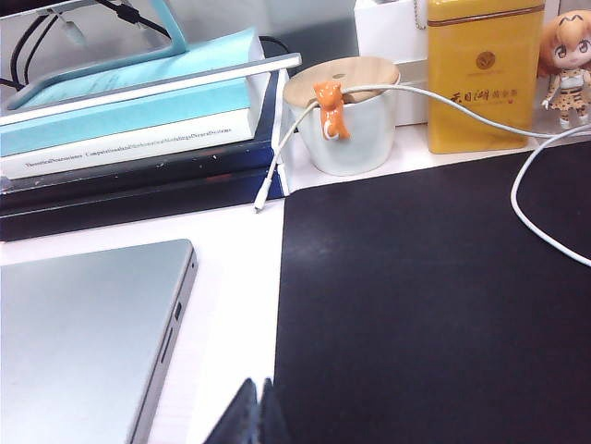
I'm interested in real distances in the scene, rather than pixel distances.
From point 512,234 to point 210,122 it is 10.5 in.
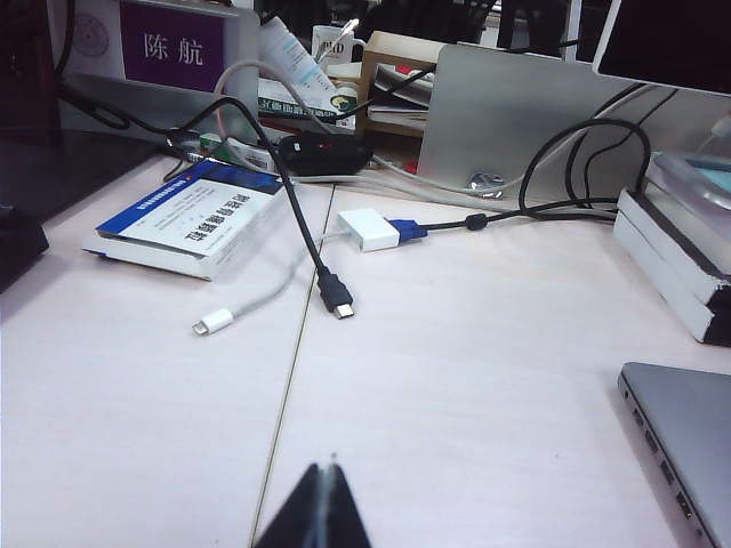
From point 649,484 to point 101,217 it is 18.3 in.
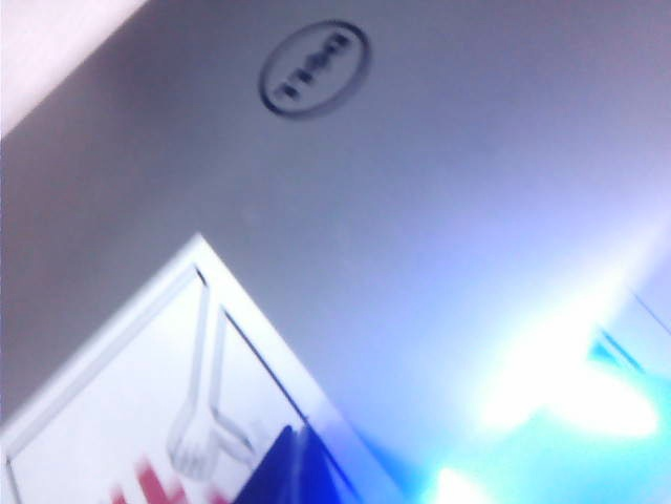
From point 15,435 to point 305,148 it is 4.4 in.
